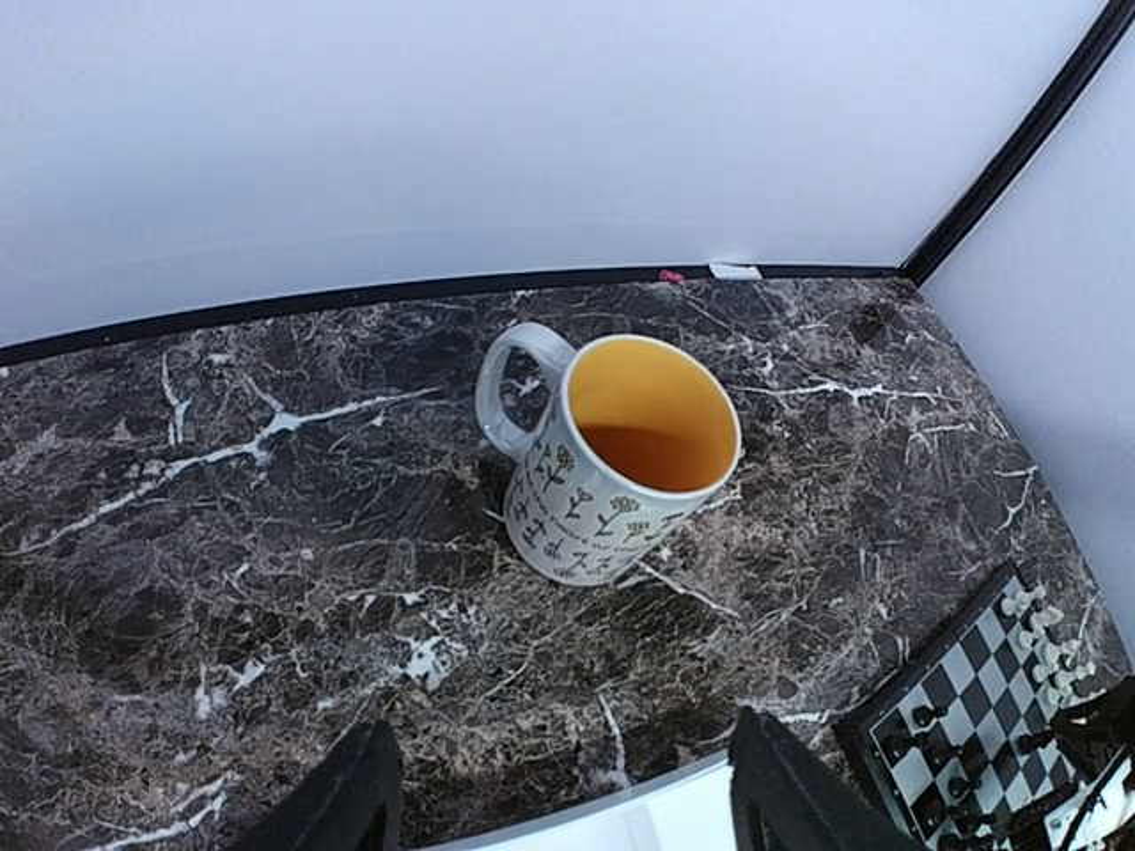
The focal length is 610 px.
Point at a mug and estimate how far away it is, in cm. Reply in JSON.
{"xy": [632, 444], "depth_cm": 33.6}
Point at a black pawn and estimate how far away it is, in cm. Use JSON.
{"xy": [924, 717], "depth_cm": 32.7}
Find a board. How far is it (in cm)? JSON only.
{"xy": [970, 672], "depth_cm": 36.1}
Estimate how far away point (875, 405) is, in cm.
51.6
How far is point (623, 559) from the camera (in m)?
0.300
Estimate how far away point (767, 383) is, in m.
0.482
